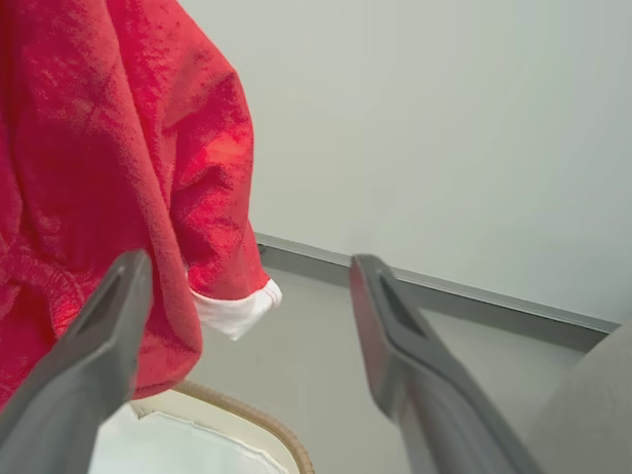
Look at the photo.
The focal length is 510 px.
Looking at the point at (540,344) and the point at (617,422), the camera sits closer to the point at (617,422).
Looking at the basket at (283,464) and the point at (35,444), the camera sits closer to the point at (35,444).
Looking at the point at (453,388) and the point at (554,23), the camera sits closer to the point at (453,388).
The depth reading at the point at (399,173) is 0.657 meters.
